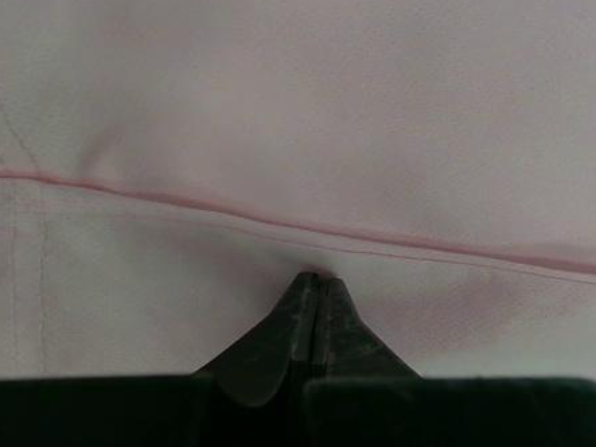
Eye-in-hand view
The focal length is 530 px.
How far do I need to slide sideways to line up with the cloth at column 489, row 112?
Right: 4.5 centimeters.
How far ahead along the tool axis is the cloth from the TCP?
3.2 centimeters.
